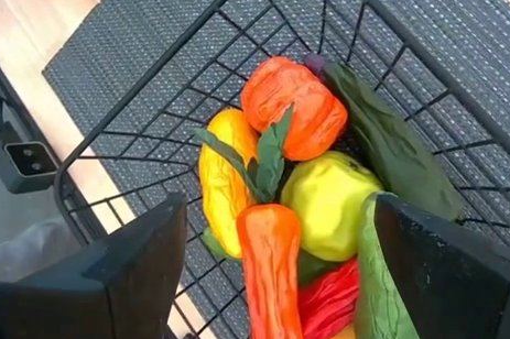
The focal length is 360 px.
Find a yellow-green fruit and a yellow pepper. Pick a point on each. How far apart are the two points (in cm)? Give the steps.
Yellow-green fruit: pixel (329, 184), depth: about 23.1 cm
Yellow pepper: pixel (227, 198), depth: about 25.2 cm
Gap in the image plane: about 6.9 cm
Depth gap = 25.2 - 23.1 = 2.1 cm
Total distance = sqrt(gap in the image plane^2 + depth gap^2) = sqrt(6.9^2 + 2.1^2) = 7.2 cm
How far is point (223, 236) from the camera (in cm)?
25.1
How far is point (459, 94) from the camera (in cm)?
15.5
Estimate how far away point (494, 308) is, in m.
0.063
